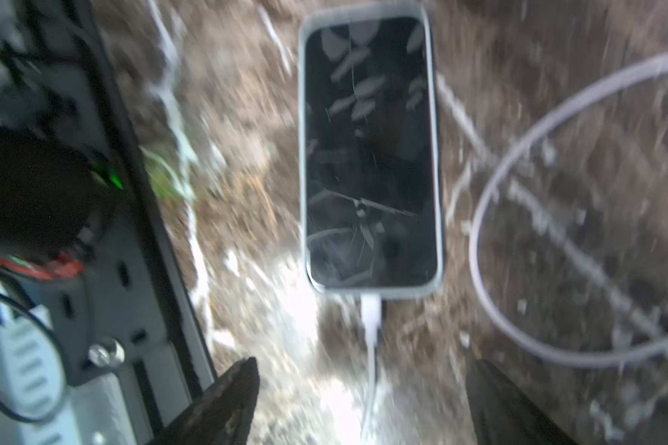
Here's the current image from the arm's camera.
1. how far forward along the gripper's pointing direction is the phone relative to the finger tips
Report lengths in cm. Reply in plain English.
The phone lies ahead of the gripper tips, along the gripper axis, by 8.7 cm.
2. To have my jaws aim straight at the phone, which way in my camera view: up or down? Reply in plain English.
To point right at the phone, the image-frame shift for the gripper is up.
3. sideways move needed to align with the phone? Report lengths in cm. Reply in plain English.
Centering the tool tip on the phone calls for a sideways translation of 0.5 cm to the right.
